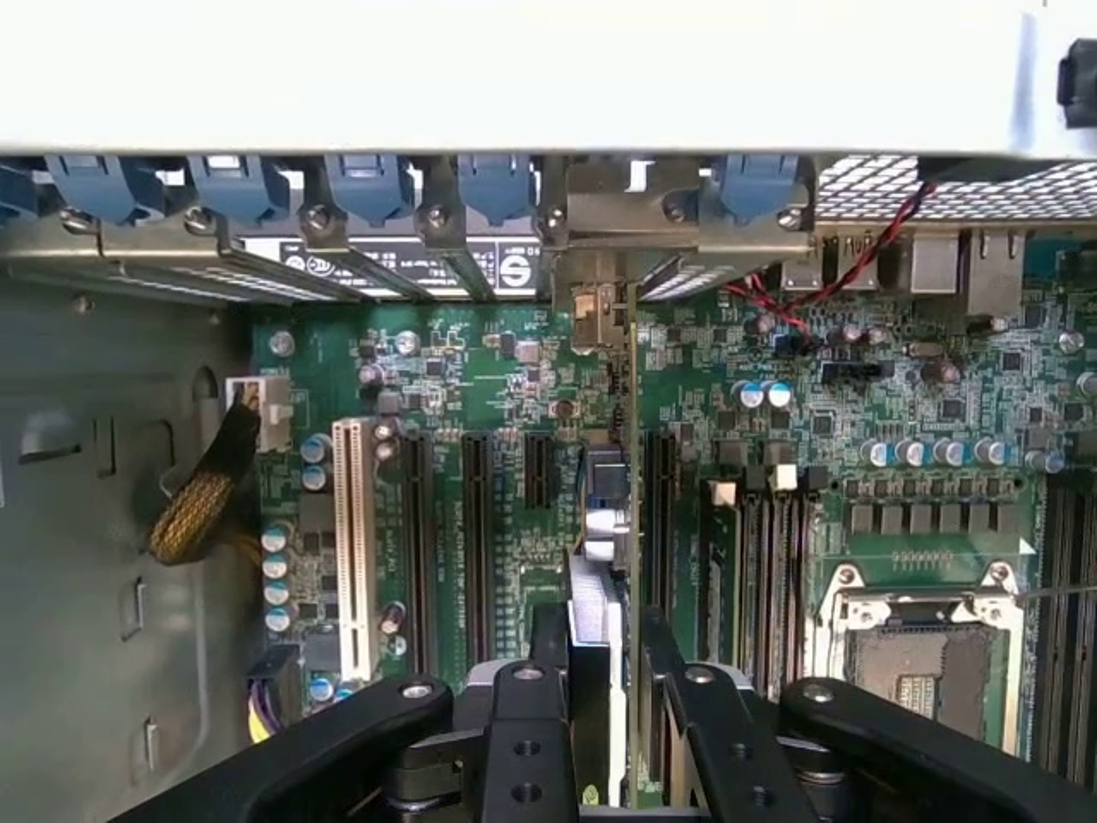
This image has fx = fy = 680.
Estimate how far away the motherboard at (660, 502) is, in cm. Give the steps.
True span ≈ 27.5 cm
Edge pixels: (261, 502), (1048, 502)
Span in pixels = 1048 - 261 = 787 px
Distance from the camera = focal length · true span / span in pixels = 680 · 27.5 / 787 = 23.8 cm
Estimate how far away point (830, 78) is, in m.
0.074
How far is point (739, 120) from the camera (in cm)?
7.4
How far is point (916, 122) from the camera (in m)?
0.075
